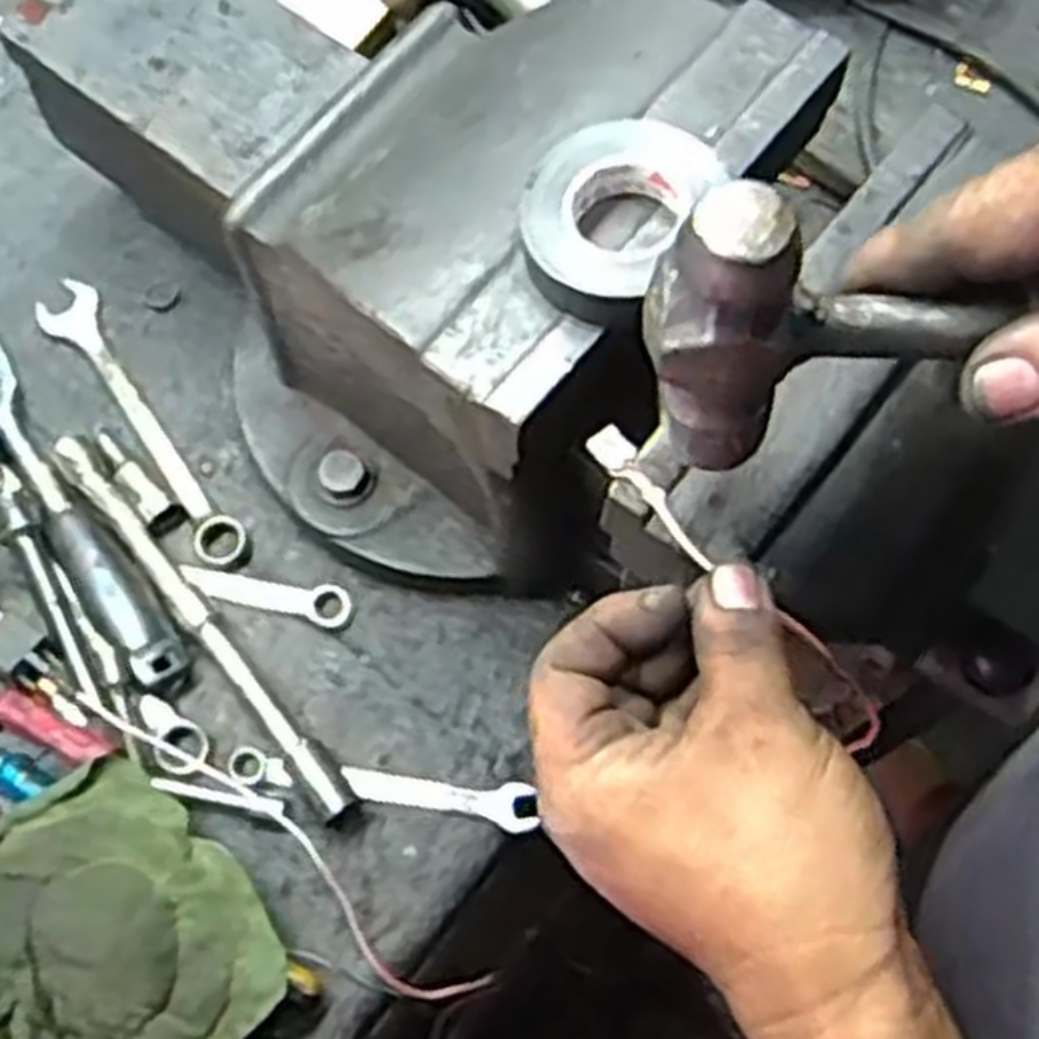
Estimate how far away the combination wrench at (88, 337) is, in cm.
70.6
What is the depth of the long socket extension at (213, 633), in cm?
65.6
